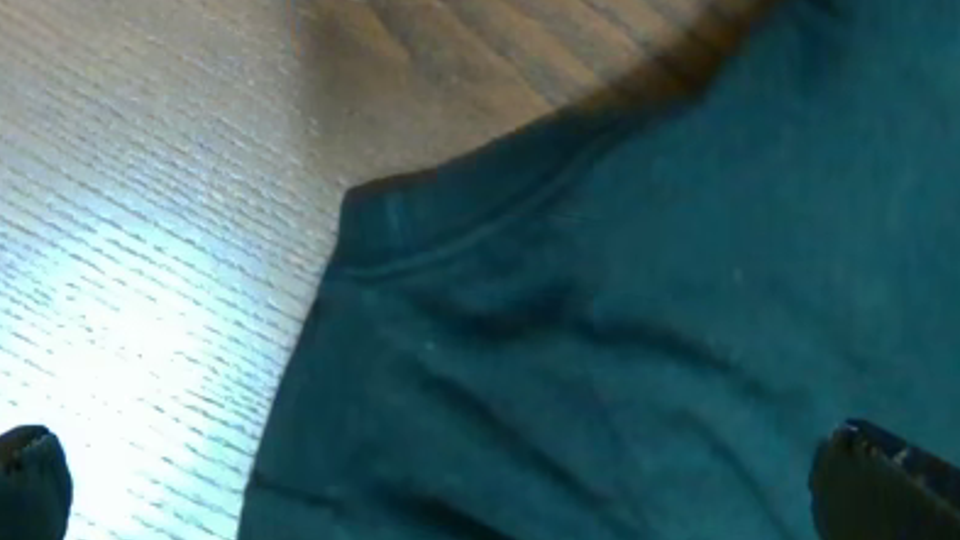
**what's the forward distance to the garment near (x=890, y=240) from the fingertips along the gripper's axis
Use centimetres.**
15.1

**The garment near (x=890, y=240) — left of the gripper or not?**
nope

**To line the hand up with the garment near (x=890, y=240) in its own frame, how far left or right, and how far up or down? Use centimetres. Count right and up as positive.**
(14.5, -5.6)

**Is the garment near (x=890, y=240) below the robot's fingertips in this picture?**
nope

